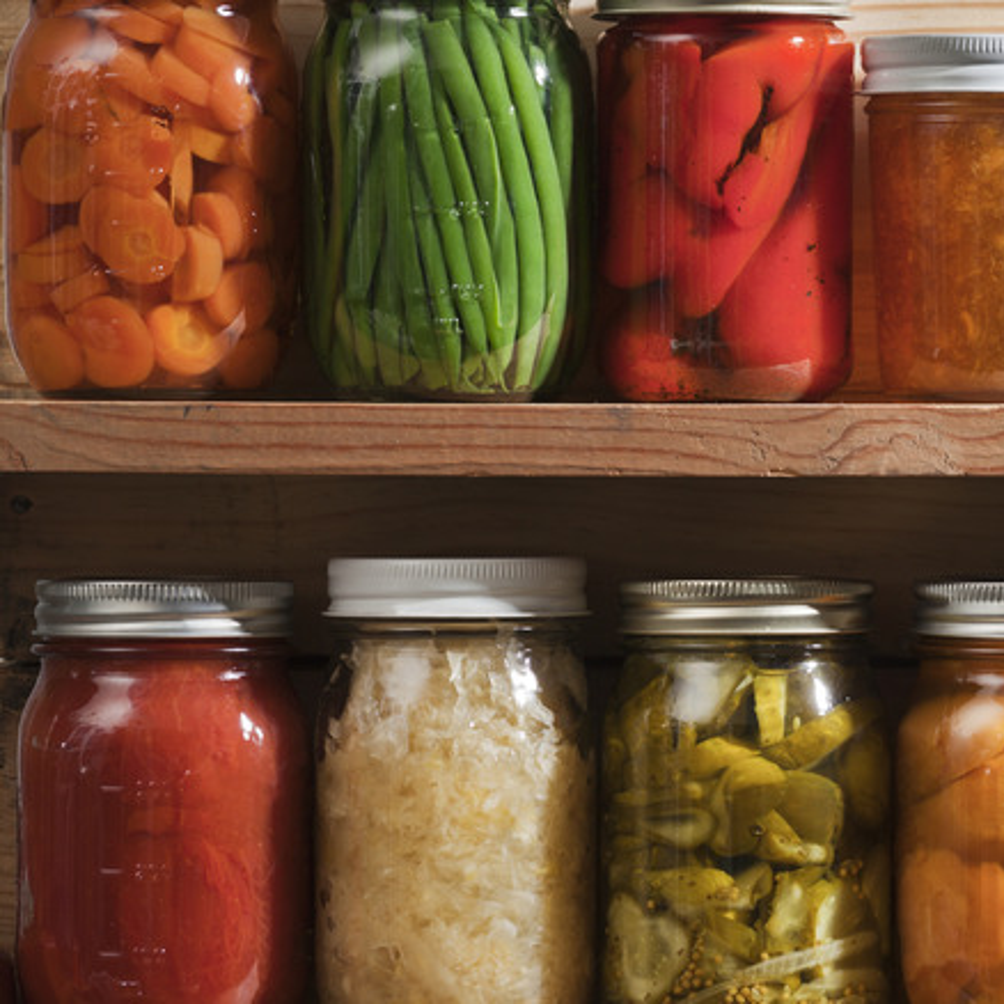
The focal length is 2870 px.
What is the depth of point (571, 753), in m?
0.824
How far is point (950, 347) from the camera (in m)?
0.806
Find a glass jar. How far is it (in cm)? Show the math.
Position in the image: (986, 209)
Opposite edges: (986, 397), (991, 35)
Size in pixels = √((991 - 986)² + (397 - 35)²) = 362 px
True size ≈ 10.2 cm
Distance = focal length · true size / size in pixels = 2870 · 10.2 / 362 = 80.9 cm
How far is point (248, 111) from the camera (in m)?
0.813
